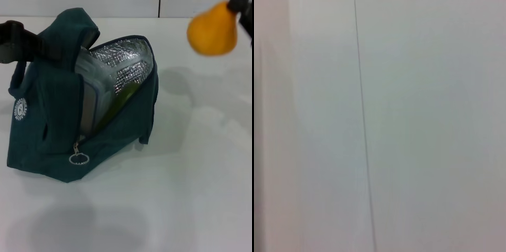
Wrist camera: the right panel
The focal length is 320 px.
**Question:** Tell me the distance from the viewpoint to the surface at column 254, row 70. (Unit: centimeters)
**Answer:** approximately 142.9 cm

**Question:** From this vantage point, how far off is the surface at column 402, row 47 in centimeters?
**Answer:** approximately 62.0 cm

**Question:** Could you work out the distance between the surface at column 283, row 51 and the surface at column 298, row 50 in centimeters?
**Answer:** approximately 15.6 cm

**Question:** Estimate the distance from the camera to the surface at column 283, row 51. (Unit: centimeters)
**Answer:** approximately 113.9 cm

**Question:** Is the camera more than 22 cm away from the pale wall at column 435, row 126?
**Answer:** yes

**Question:** farther from camera: the surface at column 298, row 50 than the surface at column 260, row 174?
**Answer:** no

**Question:** Can you tell how much farther the camera is from the surface at column 300, row 92 than from the surface at column 397, row 54 in centimeters?
**Answer:** approximately 35.9 cm

